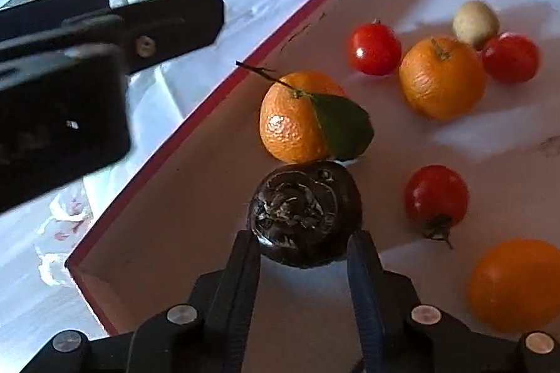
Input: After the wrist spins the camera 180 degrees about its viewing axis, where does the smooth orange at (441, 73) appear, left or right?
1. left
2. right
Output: 1. left
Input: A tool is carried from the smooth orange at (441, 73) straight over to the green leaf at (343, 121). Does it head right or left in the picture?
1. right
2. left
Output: 2. left
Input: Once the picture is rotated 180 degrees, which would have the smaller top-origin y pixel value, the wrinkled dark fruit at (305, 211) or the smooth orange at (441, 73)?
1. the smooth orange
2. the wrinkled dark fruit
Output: 2. the wrinkled dark fruit
